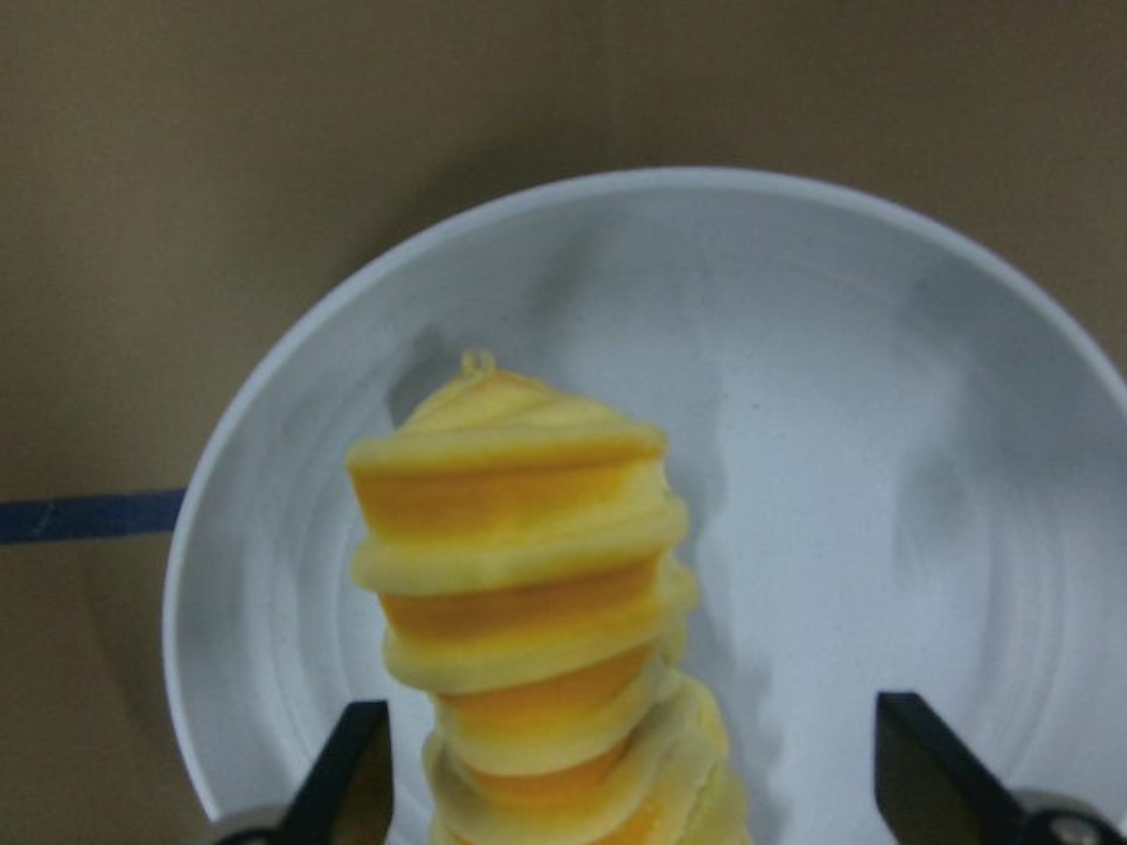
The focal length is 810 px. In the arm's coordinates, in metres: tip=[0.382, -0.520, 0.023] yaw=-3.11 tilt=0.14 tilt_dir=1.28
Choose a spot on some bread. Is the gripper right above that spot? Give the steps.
Bread: pixel (529, 581)
Going straight down, the gripper lands at: (629, 722)
Error right in the picture ~ -0.016 m
Error up in the picture ~ 0.041 m
Picture right, in the arm's axes = (cos(yaw), sin(yaw)) = (cos(-3.11), sin(-3.11)) = (-1.000, -0.032)
Picture up, in the arm's axes = (-sin(yaw), cos(yaw)) = (0.032, -1.000)
Move = error right * picture right + error up * picture up = -0.016 * (-1.000, -0.032) + 0.041 * (0.032, -1.000) = (0.017, -0.040) m
Target = tip + move = (0.382, -0.520) + (0.017, -0.040) = (0.399, -0.560) m
Length of the move = sqrt(0.017**2 + (-0.040)**2) = 0.043 m
Lined up (within 0.02 m)? 0.043 >= 0.02, so no
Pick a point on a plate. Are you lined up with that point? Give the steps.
Plate: pixel (846, 440)
Going straight down, the gripper lands at: (629, 722)
Error right in the picture ~ 0.046 m
Error up in the picture ~ 0.051 m
Picture right, in the arm's axes = (cos(yaw), sin(yaw)) = (cos(-3.11), sin(-3.11)) = (-1.000, -0.032)
Picture up, in the arm's axes = (-sin(yaw), cos(yaw)) = (0.032, -1.000)
Move = error right * picture right + error up * picture up = 0.046 * (-1.000, -0.032) + 0.051 * (0.032, -1.000) = (-0.044, -0.052) m
Target = tip + move = (0.382, -0.520) + (-0.044, -0.052) = (0.338, -0.572) m
Length of the move = sqrt((-0.044)**2 + (-0.052)**2) = 0.068 m
Lined up (within 0.02 m)? 0.068 >= 0.02, so no
